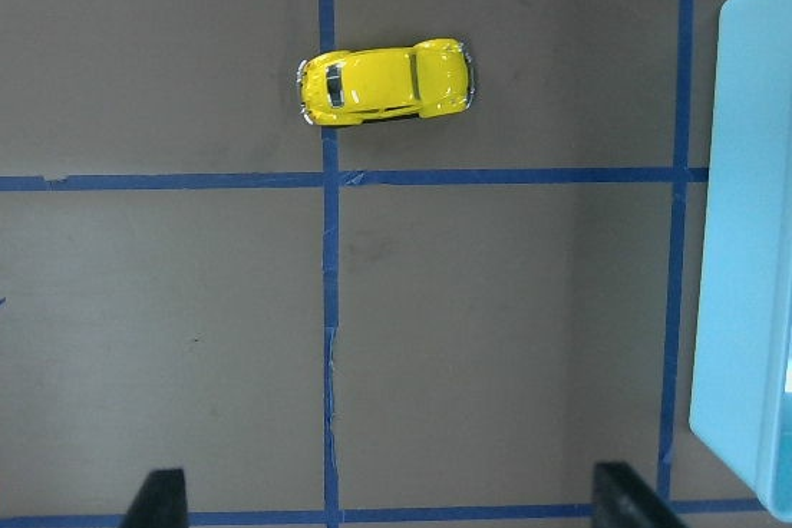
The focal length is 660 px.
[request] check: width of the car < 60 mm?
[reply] yes
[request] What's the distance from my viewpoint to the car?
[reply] 410 mm
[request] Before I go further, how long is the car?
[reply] 111 mm
